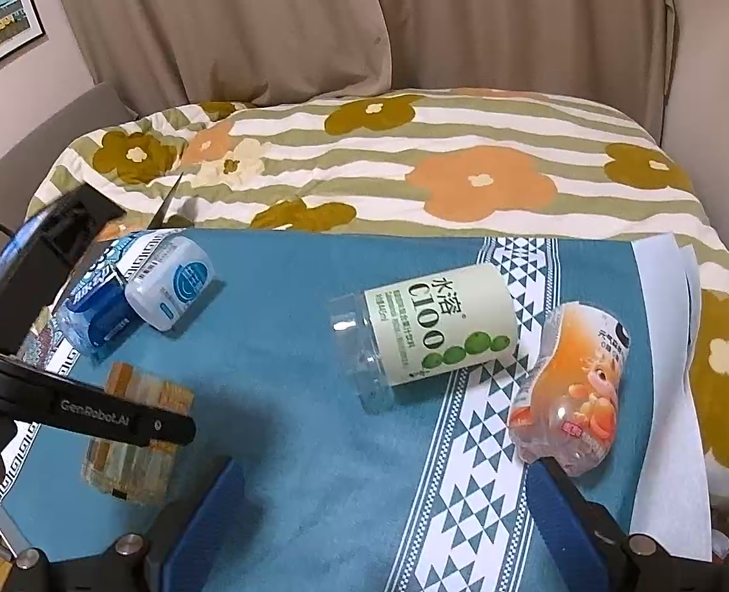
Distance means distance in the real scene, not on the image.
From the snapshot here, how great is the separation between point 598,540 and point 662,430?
14.2cm

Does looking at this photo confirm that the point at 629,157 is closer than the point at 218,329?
No

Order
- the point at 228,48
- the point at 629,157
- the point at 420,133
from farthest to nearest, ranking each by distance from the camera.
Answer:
1. the point at 228,48
2. the point at 420,133
3. the point at 629,157

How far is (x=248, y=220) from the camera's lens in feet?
2.693

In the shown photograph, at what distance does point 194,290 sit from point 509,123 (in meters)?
0.843

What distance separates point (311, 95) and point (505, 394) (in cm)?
141.3

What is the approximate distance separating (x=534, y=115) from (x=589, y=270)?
0.785 metres

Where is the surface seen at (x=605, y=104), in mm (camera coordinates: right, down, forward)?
(798, -690, 1059)

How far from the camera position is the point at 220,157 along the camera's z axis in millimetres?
1105

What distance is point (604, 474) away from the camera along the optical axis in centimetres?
18.5

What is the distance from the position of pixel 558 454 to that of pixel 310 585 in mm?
155

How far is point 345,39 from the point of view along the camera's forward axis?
3.694 ft

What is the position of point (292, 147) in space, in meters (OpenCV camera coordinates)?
(-0.194, -0.408, 1.017)

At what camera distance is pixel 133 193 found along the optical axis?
3.474 ft

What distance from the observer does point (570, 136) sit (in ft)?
2.667

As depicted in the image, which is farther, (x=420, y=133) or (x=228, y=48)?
(x=228, y=48)

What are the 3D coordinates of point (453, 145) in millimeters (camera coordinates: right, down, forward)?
(194, -343, 834)

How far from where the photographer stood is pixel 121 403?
13.8 centimetres

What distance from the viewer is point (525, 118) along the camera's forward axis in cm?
88.0

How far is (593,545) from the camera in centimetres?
6.3

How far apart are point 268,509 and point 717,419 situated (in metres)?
0.440

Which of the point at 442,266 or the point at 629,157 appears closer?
the point at 442,266

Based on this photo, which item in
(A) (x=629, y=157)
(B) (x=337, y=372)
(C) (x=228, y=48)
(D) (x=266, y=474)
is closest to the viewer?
(D) (x=266, y=474)
